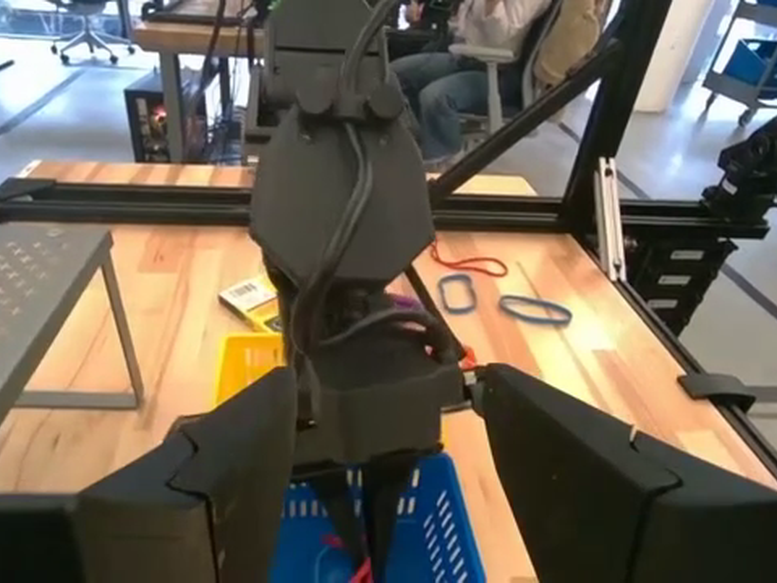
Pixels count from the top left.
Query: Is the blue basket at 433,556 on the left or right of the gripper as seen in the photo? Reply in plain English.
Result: The blue basket at 433,556 lies to the gripper's right.
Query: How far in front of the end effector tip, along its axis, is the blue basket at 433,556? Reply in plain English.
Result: Measured along the approach axis, the fingertips are short of the blue basket at 433,556 by 14.8 centimetres.
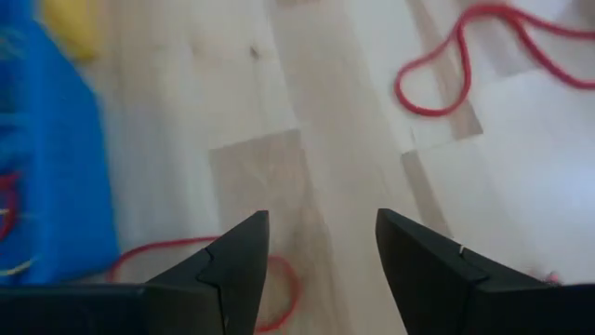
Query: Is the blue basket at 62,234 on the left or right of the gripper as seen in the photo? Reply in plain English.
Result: The blue basket lies to the gripper's left.
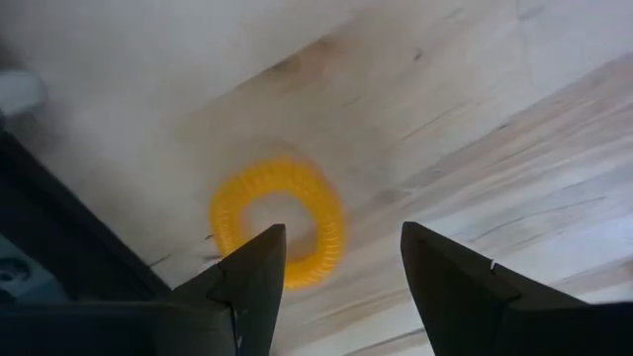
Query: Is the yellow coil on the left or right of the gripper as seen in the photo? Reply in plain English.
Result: The yellow coil lies to the gripper's left.
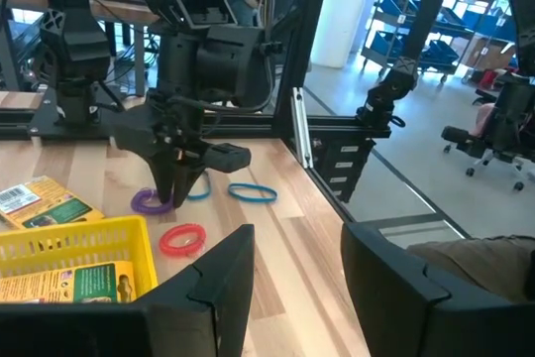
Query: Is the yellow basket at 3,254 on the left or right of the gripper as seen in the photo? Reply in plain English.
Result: The yellow basket lies to the gripper's left.
